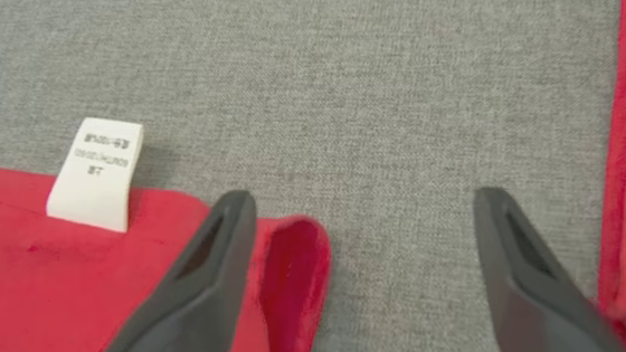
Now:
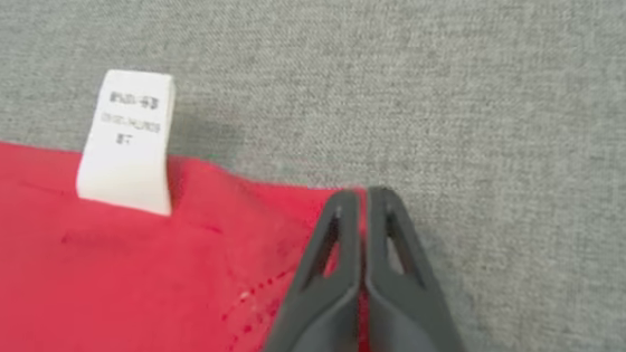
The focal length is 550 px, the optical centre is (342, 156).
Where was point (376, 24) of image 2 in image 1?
[289, 65]
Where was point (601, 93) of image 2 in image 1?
[455, 120]
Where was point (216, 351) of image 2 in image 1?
hidden
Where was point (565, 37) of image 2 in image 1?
[431, 78]
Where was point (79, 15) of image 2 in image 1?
[41, 53]
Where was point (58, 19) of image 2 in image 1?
[22, 57]
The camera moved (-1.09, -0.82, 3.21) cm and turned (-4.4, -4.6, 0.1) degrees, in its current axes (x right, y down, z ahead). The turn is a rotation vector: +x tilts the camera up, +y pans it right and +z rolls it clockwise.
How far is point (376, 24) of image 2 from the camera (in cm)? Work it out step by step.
Match in image 1: (289, 65)
Lens distortion: small
Without the rotation = (289, 65) rotated by (4.4, 4.6, -0.1) degrees = (333, 22)
Disparity in x = 333 - 376 = -43 px
Pixels from centre = 333 - 342 = -9 px
Depth = (focal length * move right - pixels from centre * move ahead) / disparity = (550 * (-1.09) - (-9) * 3.21) / (-43) = (-599.5 - (-28.89)) / (-43) = -570.61 / (-43) = 13.3 cm
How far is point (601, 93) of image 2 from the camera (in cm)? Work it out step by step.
Match in image 1: (455, 120)
Lens distortion: small
Without the rotation = (455, 120) rotated by (4.4, 4.6, -0.1) degrees = (503, 76)
Disparity in x = 503 - 601 = -98 px
Pixels from centre = 503 - 342 = 161 px
Depth = (focal length * move right - pixels from centre * move ahead) / disparity = (550 * (-1.09) - 161 * 3.21) / (-98) = (-599.5 - 516.81) / (-98) = -1116.31 / (-98) = 11.4 cm
